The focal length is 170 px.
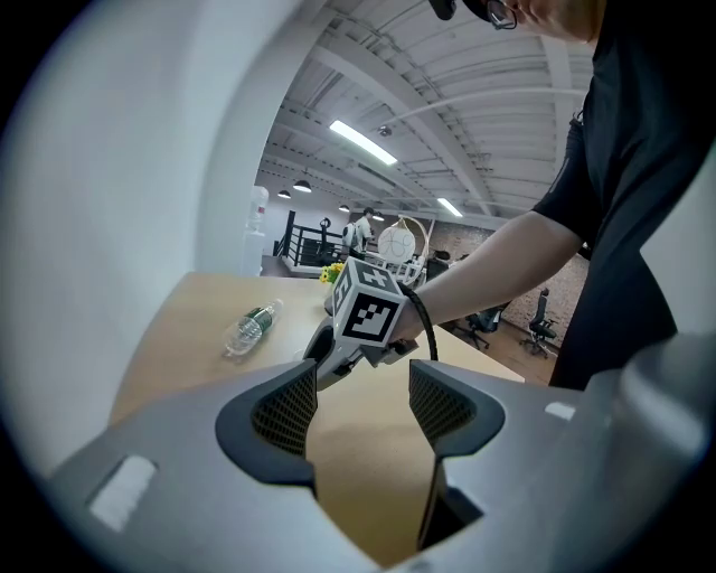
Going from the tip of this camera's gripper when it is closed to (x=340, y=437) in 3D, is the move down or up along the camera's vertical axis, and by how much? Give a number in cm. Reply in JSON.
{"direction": "down", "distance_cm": 19.2}

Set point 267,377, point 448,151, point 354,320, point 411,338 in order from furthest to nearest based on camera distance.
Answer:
point 448,151 → point 411,338 → point 354,320 → point 267,377

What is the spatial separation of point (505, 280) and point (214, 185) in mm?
1193

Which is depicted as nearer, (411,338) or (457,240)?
(411,338)

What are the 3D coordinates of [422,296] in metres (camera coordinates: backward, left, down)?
(-0.211, -0.081, 0.017)

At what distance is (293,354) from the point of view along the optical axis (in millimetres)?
366

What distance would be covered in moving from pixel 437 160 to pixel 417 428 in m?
3.95

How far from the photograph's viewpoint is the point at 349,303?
0.16 metres

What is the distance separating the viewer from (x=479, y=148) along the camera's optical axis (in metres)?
1.90

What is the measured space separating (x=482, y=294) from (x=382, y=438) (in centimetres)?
27.4

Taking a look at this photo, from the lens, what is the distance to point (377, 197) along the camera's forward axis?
16.997ft

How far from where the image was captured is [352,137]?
1876 mm

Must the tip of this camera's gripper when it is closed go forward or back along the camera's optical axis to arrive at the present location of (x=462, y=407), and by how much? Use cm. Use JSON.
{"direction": "back", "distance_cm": 6.1}

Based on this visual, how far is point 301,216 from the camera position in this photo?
5.10m

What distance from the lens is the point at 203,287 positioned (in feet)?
1.60

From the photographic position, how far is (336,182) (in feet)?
15.97

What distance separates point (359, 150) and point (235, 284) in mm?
3660

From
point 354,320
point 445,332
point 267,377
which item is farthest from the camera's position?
point 445,332

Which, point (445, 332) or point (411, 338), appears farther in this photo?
point (445, 332)

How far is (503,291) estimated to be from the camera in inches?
6.75

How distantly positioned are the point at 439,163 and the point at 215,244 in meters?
3.89

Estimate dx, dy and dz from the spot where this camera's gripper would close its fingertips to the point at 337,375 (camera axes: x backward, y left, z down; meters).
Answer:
(-0.098, 0.038, 0.070)

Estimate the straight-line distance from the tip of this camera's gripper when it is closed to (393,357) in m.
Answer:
0.14

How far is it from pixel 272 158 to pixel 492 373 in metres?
6.11

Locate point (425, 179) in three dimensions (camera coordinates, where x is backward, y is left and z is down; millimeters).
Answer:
(-3745, -1670, -2633)

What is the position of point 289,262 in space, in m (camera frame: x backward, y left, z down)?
(-3.654, 1.602, -0.470)
